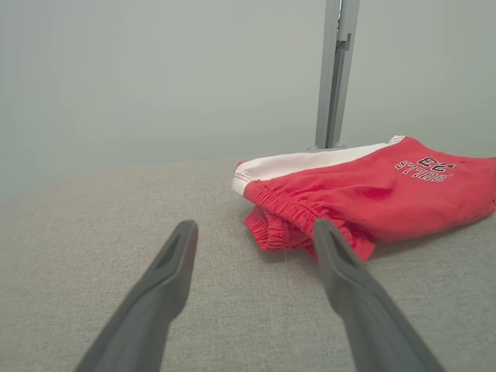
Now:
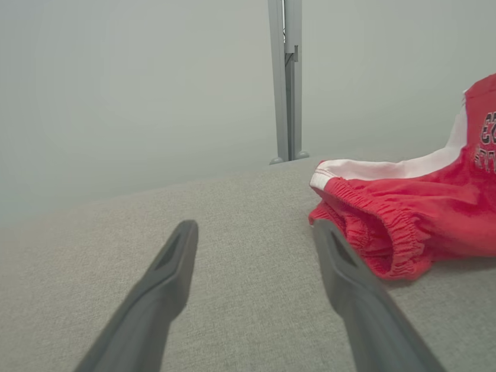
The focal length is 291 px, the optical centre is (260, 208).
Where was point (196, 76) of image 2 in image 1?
[246, 55]
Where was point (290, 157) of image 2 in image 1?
[327, 147]
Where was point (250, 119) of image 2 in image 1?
[292, 104]
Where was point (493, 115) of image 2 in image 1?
moved
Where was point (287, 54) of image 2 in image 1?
[338, 41]
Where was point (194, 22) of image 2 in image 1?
[251, 0]
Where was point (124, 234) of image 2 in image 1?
[169, 195]
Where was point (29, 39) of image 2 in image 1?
[93, 3]
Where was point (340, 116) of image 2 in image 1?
[383, 112]
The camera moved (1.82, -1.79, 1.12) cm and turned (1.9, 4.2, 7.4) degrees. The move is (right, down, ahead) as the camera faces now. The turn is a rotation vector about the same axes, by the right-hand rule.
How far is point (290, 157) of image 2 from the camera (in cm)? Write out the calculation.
In image 1: (327, 147)
Lens distortion: small
Corrected for the turn = (327, 147) rotated by (-1.9, -4.2, -7.4) degrees = (297, 151)
Disparity in x = 297 - 290 = 7 px, too small to triangulate
Estimated depth ~ 78.0 cm
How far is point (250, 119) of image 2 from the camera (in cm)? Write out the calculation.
In image 1: (292, 104)
Lens distortion: small
Corrected for the turn = (292, 104) rotated by (-1.9, -4.2, -7.4) degrees = (258, 113)
Disparity in x = 258 - 250 = 8 px, too small to triangulate
Estimated depth ~ 70.0 cm
